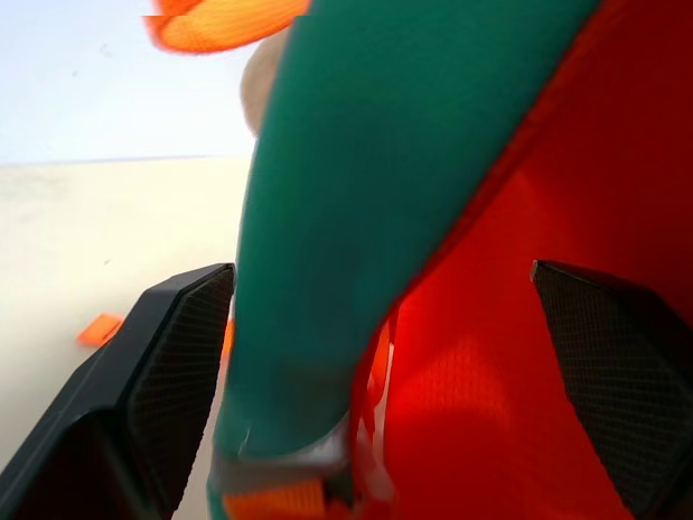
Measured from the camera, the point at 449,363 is 5 inches away.
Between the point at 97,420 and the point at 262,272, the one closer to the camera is the point at 97,420.
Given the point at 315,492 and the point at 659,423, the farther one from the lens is the point at 315,492.
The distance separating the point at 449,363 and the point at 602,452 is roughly 2 inches.
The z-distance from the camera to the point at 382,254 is 3 inches.
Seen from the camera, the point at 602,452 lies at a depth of 3 inches.
